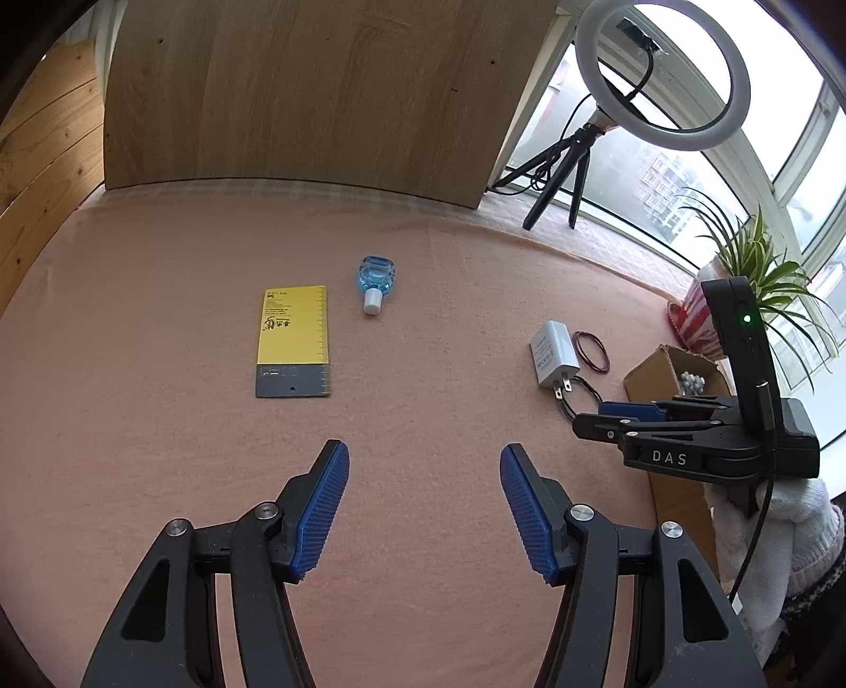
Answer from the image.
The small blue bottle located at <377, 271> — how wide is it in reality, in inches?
About 1.1 in, judging by the image.
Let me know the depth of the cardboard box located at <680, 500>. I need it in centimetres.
It's roughly 20.3 cm from the lens.
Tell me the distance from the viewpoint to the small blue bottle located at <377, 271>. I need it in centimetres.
26.1 cm, roughly.
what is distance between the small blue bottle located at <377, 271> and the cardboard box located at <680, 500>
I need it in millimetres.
Best guess: 337 mm.
